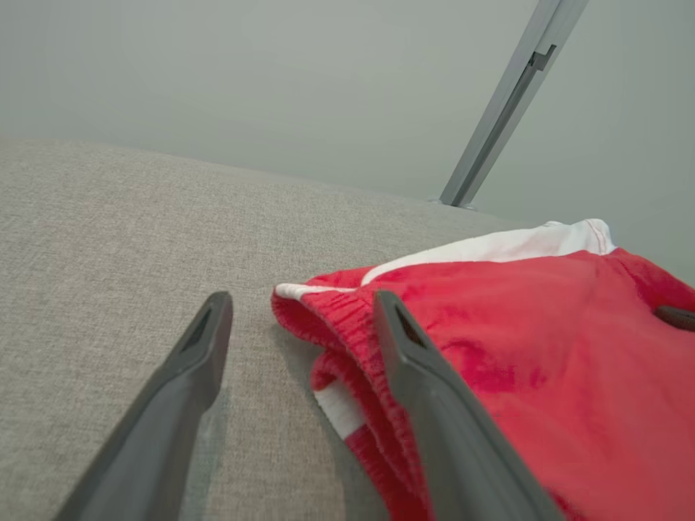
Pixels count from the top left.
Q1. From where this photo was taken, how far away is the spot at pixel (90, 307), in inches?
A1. 5.7 in

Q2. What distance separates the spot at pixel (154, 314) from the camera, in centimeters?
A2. 15.1 cm

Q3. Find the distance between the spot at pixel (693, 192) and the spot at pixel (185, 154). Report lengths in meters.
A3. 0.928 m

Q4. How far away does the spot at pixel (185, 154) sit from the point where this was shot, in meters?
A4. 0.546 m

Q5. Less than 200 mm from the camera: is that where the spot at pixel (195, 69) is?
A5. No

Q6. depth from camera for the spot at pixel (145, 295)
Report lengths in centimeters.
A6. 15.8 cm

